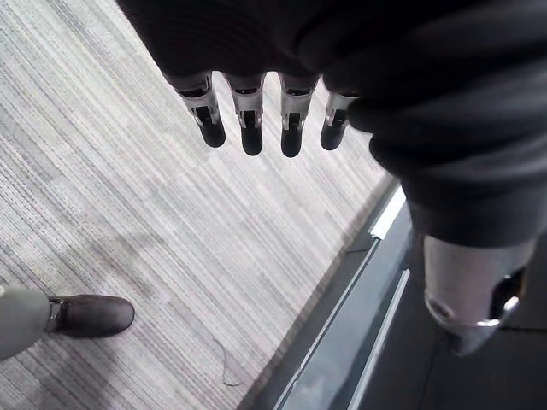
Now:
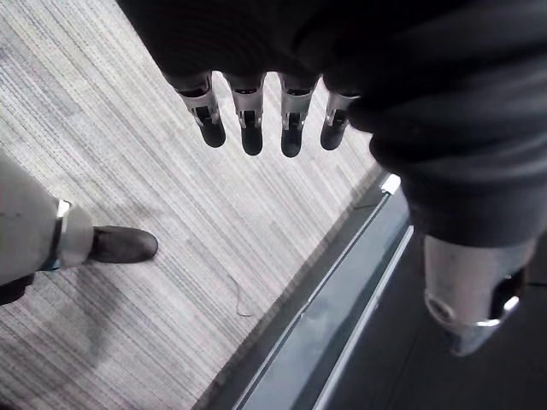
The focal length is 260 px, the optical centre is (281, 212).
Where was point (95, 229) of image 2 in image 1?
[64, 299]
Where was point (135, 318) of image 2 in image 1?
[107, 397]
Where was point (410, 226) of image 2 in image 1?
[404, 272]
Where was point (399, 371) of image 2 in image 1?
out of view
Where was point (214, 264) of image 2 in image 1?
[198, 326]
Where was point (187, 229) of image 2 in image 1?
[168, 290]
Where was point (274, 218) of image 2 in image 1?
[263, 269]
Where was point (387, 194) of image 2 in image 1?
[377, 239]
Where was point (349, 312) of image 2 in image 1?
[347, 375]
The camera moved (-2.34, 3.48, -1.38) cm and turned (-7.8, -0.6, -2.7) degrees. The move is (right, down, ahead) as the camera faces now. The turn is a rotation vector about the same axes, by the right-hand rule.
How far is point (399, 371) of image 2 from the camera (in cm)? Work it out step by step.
Match in image 1: out of view, so can't triangulate
Estimated depth ≈ 56.4 cm
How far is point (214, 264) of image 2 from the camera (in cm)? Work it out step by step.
Match in image 1: (198, 326)
Lens distortion: small
Corrected for the turn = (198, 326) rotated by (7.8, 0.6, 2.7) degrees = (201, 282)
Disparity in y = 282 - 264 = 18 px
Pixels from centre = 282 - 212 = 70 px
Depth = (focal length · move down - pixels from centre · move ahead) / disparity = (260 · 3.48 - 70 · (-1.38)) / 18 = (904.8 - (-96.6)) / 18 = 1001.4 / 18 = 55.6 cm
